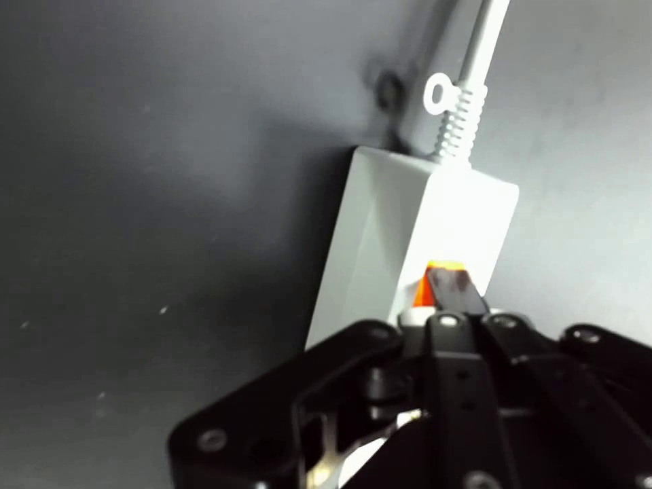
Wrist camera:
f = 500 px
how far away is point (136, 37) from the camera in this shot
Use centimetres. Tell me briefly.
12 centimetres from the camera.

Of point (420, 384) and the strip at (451, 224), which has the smaller depth? Tell me briefly.
It's point (420, 384).

What depth would a depth sensor at the camera report for point (589, 109) in centimetres? Tell me briefly.
It's roughly 25 centimetres from the lens.

Depth ordering question: the bright orange switch at (424, 293) in front of point (77, 185) relative to the camera? (Y/N)
N.

